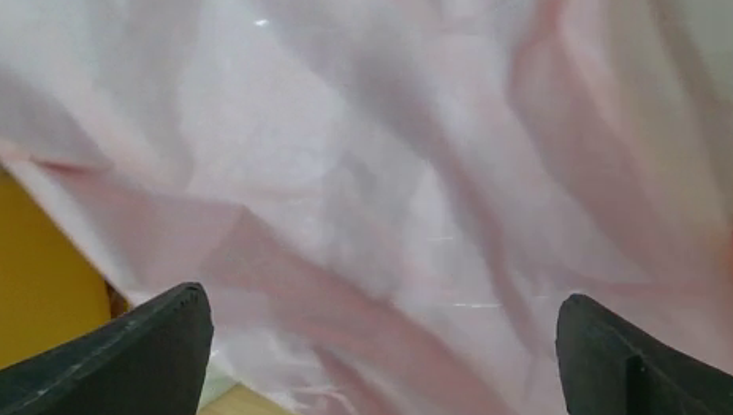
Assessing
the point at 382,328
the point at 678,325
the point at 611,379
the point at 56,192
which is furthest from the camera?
the point at 56,192

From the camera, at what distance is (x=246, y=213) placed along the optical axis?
22.0 cm

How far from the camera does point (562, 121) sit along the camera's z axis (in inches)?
7.27

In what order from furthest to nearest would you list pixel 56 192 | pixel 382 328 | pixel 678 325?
pixel 56 192, pixel 382 328, pixel 678 325

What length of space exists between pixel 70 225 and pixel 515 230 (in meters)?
0.14

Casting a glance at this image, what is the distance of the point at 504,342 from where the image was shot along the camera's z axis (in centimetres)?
19.1

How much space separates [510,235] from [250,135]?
0.08 m

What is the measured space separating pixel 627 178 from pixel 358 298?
3.40 inches

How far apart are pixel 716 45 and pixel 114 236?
0.19 m

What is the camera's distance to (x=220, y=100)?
0.21 meters

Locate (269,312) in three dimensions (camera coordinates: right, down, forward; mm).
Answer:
(-28, 31, 200)

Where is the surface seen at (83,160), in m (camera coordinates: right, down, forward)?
(-0.093, -0.015, 0.230)

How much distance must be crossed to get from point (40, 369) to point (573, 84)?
146mm

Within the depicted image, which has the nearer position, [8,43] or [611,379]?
[611,379]

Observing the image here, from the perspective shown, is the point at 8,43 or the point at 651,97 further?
the point at 8,43

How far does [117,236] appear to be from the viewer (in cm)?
22.1

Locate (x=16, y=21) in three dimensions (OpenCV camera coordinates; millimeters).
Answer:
(-109, -58, 219)

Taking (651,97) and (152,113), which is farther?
(152,113)

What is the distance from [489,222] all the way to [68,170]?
0.14 metres

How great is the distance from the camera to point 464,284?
0.639ft

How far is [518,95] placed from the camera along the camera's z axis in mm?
184

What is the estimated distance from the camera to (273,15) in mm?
183

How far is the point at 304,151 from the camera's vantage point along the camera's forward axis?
20.3cm
